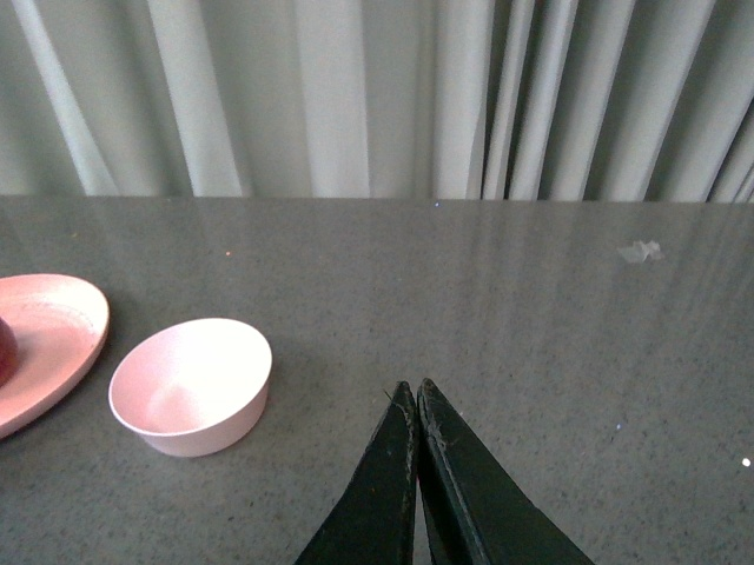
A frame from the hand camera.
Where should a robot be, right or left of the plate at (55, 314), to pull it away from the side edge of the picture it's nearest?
right
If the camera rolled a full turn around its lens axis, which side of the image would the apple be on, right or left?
left
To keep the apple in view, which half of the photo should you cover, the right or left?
right
